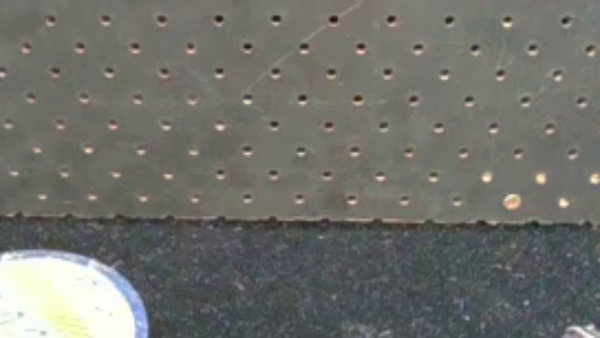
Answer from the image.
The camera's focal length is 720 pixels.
[request] Distance of the point at (x=413, y=197) from the lens in centimeters? Return JSON.
[reply] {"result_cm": 36.2}
[request] How far is the point at (x=274, y=175) from me, looking through this camera in centimeters? Return JSON.
[reply] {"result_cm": 35.3}
[request] Tell me the distance from the viewpoint to the point at (x=395, y=283). Report lengths in centimeters. Return JSON.
[reply] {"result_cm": 33.4}
[request] Estimate the distance between the camera and the point at (x=358, y=115). Report lengths in centimeters. Return JSON.
[reply] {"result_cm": 34.2}
